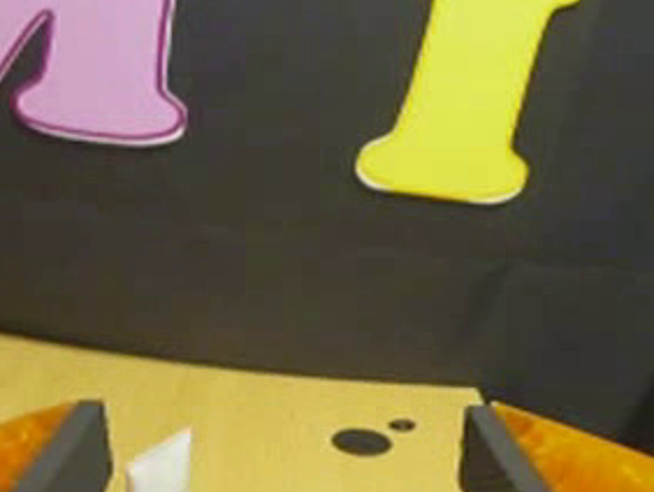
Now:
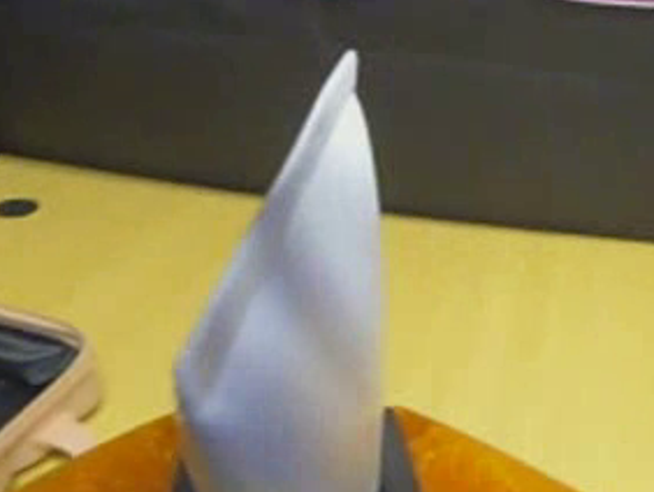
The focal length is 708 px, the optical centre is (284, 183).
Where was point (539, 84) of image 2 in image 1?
[26, 212]
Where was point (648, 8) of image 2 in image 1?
[128, 145]
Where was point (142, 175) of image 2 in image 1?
out of view
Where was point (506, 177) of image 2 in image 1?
[8, 300]
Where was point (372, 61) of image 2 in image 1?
out of view
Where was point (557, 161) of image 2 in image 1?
[53, 287]
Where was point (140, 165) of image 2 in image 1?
out of view
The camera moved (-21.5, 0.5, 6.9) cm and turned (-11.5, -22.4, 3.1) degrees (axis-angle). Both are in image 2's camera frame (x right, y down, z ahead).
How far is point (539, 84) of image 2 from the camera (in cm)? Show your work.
In image 1: (26, 212)
Lens distortion: too large to triangulate
Depth ≈ 59.9 cm
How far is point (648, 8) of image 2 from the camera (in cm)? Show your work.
In image 1: (128, 145)
Lens distortion: too large to triangulate
Depth ≈ 52.4 cm
